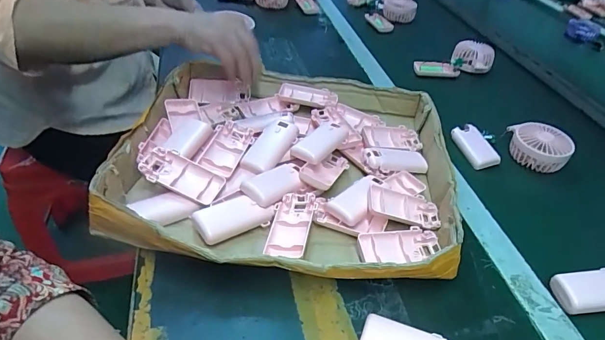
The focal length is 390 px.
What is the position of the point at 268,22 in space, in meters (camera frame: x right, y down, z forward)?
(-0.087, -0.391, 1.061)

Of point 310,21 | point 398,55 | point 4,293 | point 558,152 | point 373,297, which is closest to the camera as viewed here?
point 4,293

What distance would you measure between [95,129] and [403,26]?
814 millimetres

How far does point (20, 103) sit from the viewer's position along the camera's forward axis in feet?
2.645

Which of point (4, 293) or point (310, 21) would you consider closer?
point (4, 293)

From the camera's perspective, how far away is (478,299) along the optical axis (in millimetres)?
402

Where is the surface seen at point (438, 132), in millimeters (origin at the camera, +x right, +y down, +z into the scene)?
(202, -56, 562)

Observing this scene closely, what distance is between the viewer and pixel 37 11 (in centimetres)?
54.2

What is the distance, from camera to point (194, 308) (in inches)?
15.24

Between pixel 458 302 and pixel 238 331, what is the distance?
0.231 m

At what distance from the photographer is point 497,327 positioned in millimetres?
379

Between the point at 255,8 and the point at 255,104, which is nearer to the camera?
the point at 255,104

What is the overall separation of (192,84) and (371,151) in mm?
334

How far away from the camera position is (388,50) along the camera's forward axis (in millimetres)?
1026

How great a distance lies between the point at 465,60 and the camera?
0.849 meters

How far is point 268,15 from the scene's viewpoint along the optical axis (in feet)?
3.542

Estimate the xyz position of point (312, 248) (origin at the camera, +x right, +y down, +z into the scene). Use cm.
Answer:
(1.2, 8.9, 42.9)

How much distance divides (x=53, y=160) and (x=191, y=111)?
1.672 feet

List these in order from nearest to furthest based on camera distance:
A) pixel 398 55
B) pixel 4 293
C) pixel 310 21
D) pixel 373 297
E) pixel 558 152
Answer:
pixel 4 293
pixel 373 297
pixel 558 152
pixel 398 55
pixel 310 21

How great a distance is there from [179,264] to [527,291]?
1.282 ft

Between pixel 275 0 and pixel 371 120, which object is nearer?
pixel 371 120

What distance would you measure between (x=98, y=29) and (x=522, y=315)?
2.123ft

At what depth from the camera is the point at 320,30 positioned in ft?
3.362
